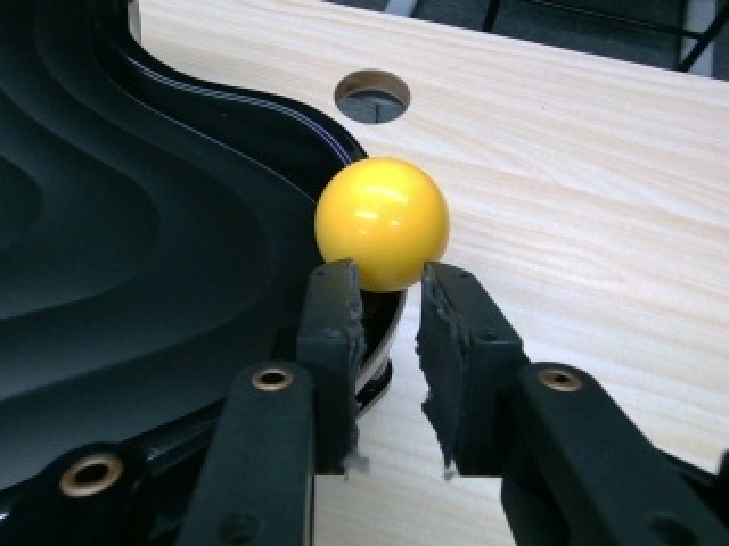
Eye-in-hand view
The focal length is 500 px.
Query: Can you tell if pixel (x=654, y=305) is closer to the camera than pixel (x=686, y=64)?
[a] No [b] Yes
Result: b
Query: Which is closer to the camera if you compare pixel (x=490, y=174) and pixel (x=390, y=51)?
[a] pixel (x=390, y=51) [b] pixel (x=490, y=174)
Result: b
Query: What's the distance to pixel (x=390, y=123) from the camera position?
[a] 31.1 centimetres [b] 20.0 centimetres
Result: a
